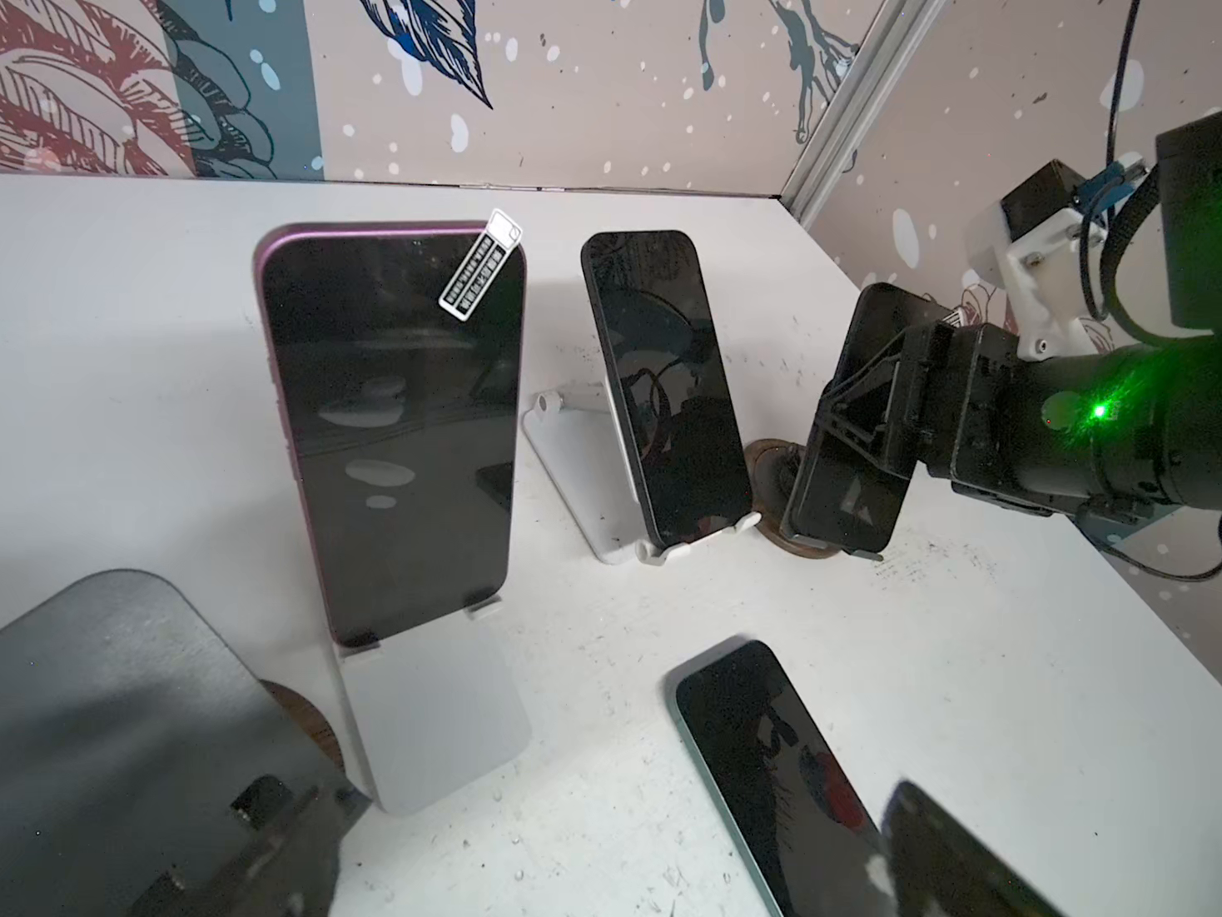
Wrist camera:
<question>Does a leftward nudge carry the purple phone at x=397, y=380 toward the centre or away from the centre of the image?
A: away from the centre B: toward the centre</question>
<answer>A</answer>
<question>Sliding the purple phone at x=397, y=380 straight sideways out of the frame, which way is the shorter trip, left or right?
A: right B: left</question>
<answer>B</answer>
<question>If this scene were split into depth-ordered layers for compositing, would the layer for the black phone at x=641, y=268 sit below the layer for the purple phone at x=397, y=380?
A: yes B: no</question>
<answer>A</answer>
